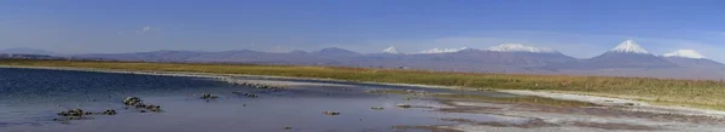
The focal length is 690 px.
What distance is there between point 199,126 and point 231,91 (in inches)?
1165

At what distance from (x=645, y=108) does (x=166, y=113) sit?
31.3 metres

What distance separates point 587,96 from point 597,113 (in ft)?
80.2

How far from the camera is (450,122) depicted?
1251 inches

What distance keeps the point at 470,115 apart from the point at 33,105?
22306mm

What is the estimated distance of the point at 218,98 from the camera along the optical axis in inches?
1817

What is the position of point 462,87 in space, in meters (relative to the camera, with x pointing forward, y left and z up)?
(79.12, -11.39, -2.48)

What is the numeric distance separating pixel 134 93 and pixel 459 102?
2344cm

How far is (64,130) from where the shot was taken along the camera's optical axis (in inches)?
980

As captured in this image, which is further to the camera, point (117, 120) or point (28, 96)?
point (28, 96)

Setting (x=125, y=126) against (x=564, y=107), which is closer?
(x=125, y=126)

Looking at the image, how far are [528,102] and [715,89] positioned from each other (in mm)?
31368

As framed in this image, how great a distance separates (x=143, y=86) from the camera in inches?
2451

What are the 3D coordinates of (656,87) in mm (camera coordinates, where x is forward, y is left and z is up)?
(75500, -32068, -2371)

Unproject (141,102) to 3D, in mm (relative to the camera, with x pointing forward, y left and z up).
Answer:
(39625, 12614, -2074)

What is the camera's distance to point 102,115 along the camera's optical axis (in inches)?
1212

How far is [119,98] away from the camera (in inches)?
1709

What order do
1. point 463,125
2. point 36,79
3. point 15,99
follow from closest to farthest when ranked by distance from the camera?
point 463,125 → point 15,99 → point 36,79

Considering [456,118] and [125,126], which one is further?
[456,118]

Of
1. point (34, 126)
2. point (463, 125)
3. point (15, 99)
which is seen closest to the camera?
point (34, 126)

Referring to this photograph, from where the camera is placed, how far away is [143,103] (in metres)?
38.7

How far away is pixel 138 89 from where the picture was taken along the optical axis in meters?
57.6

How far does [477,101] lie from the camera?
51.6 meters
